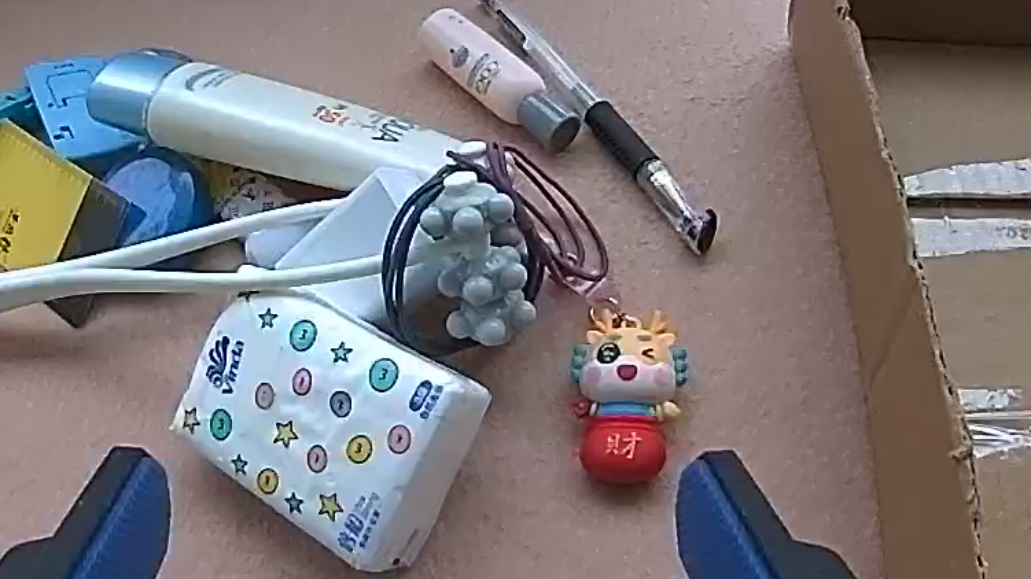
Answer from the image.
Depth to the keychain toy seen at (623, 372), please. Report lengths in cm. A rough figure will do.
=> 22 cm.
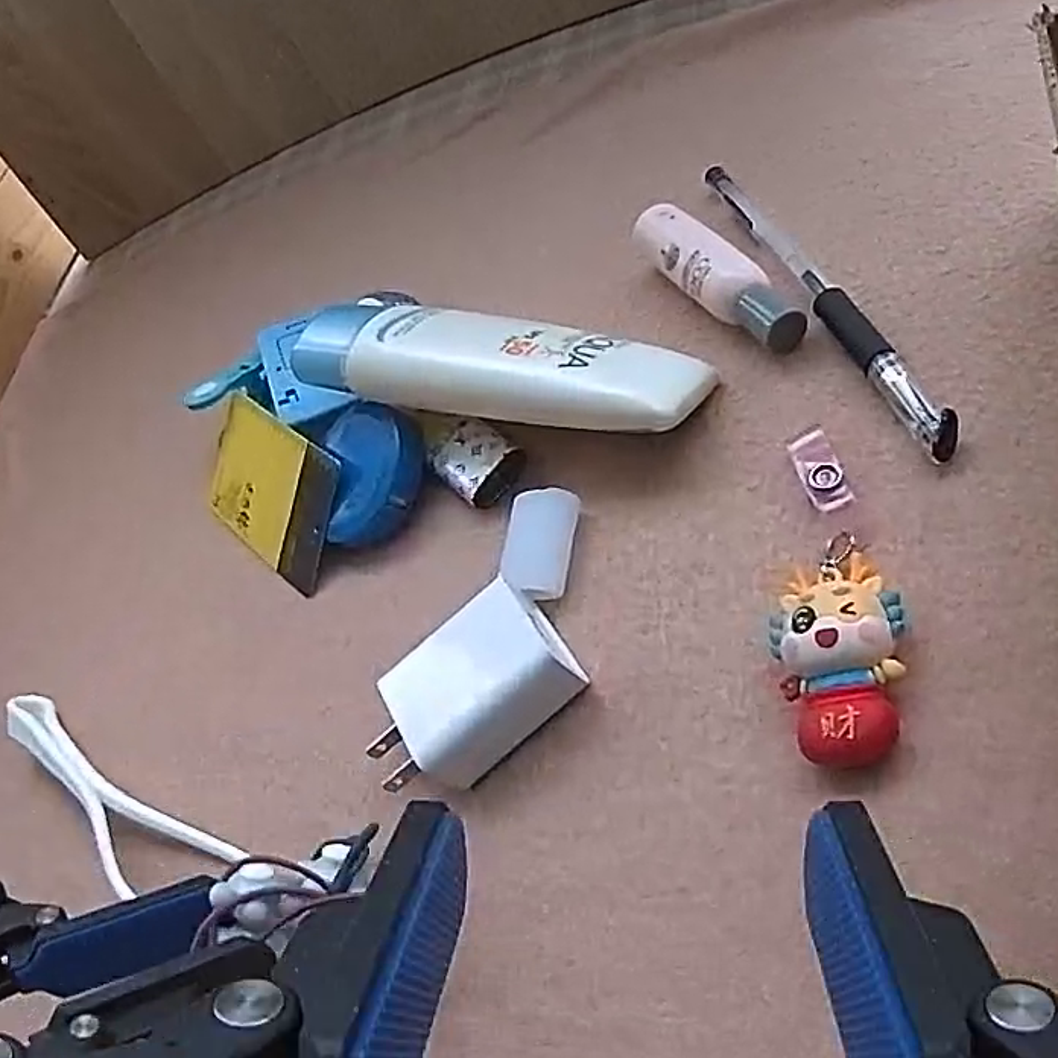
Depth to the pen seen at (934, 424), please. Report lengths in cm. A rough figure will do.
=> 23 cm.
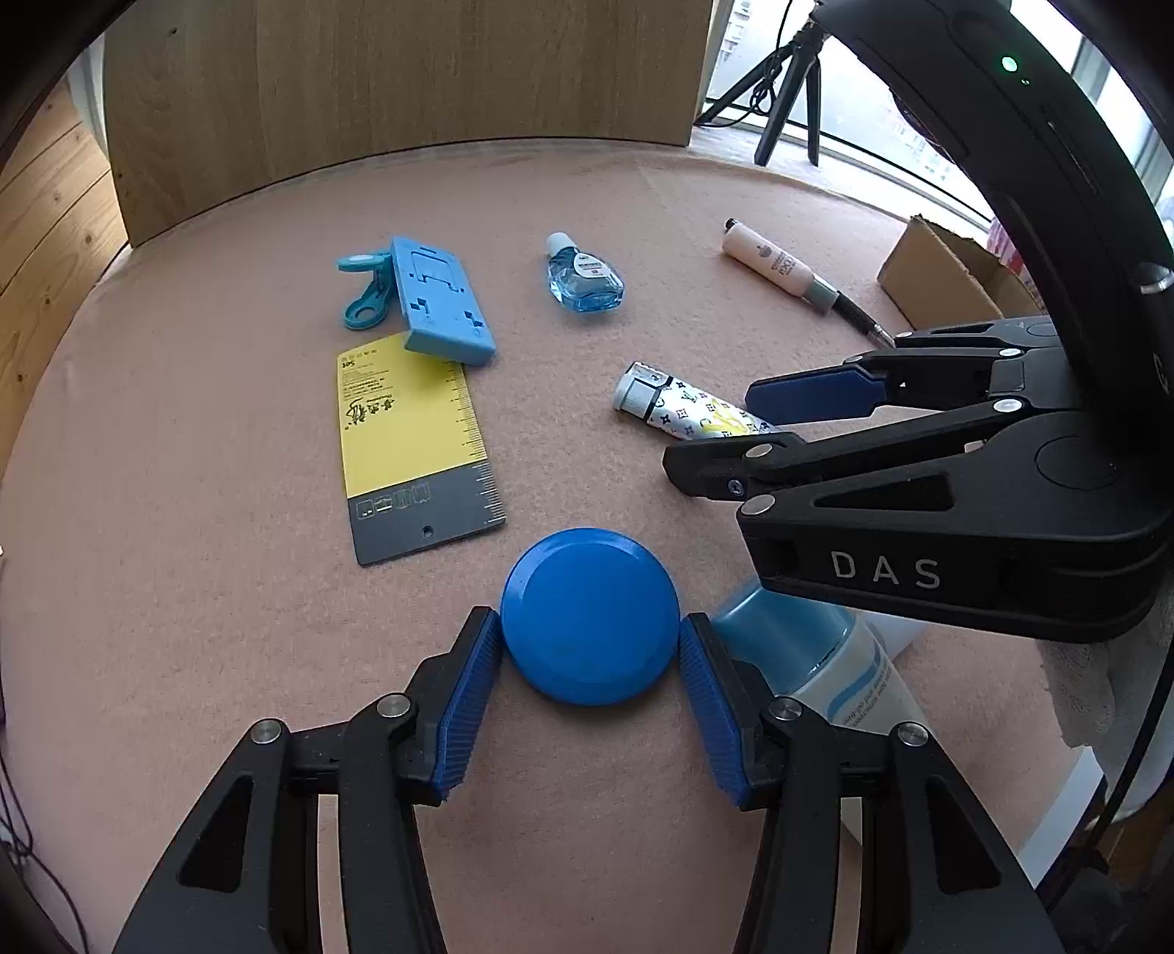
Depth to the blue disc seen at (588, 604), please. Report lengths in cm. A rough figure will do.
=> 11 cm.
